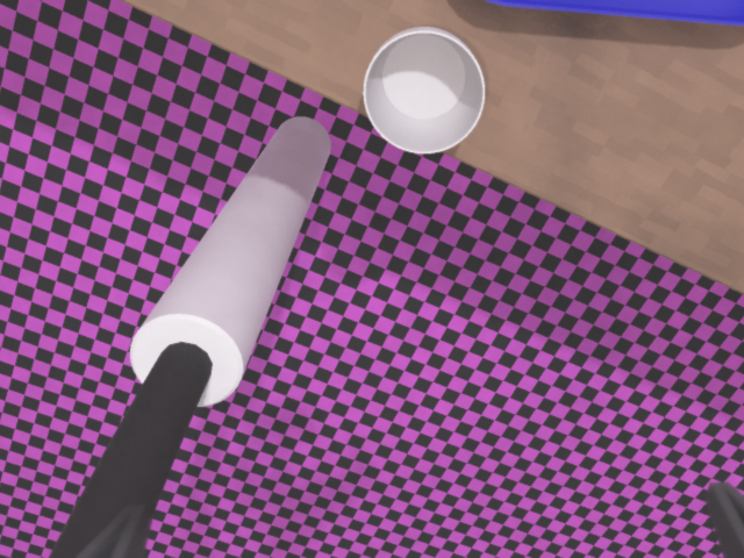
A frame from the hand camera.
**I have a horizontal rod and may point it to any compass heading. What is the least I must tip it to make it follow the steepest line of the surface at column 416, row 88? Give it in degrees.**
0°.

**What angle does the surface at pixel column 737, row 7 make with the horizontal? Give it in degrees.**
0°.

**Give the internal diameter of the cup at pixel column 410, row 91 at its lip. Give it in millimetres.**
72 mm.

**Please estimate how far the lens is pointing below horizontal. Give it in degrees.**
63°.

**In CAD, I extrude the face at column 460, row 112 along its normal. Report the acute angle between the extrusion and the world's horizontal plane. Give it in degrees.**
14°.

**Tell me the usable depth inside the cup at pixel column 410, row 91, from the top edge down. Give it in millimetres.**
53 mm.

